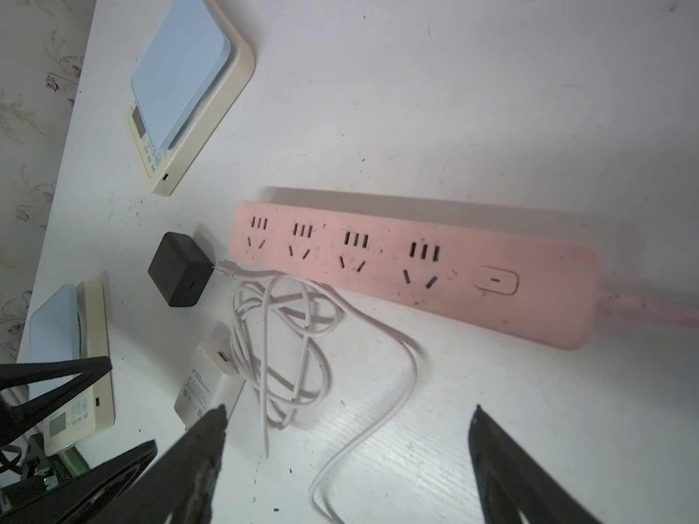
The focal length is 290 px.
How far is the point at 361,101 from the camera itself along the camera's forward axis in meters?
0.221

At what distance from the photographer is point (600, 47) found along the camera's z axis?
0.156 m

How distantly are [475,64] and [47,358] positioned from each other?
1.741 feet

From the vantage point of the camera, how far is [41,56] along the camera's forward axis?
0.500 metres

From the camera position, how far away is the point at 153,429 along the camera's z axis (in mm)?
297

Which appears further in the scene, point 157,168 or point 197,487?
point 157,168

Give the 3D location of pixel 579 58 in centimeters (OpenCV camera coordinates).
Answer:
(12.3, -10.2, 16.0)

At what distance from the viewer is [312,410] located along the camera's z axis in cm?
21.3

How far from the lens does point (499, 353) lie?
163mm

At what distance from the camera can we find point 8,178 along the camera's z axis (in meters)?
0.490

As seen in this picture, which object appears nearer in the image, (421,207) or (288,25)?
(421,207)

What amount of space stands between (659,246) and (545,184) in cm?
5.4

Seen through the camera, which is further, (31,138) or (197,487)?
(31,138)

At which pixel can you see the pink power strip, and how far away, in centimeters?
[414, 267], 16.1 centimeters

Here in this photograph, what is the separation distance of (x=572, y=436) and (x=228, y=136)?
332 millimetres

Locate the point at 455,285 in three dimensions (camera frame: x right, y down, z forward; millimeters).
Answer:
(53, 11, 150)

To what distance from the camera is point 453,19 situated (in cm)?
19.5

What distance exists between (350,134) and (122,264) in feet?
1.078
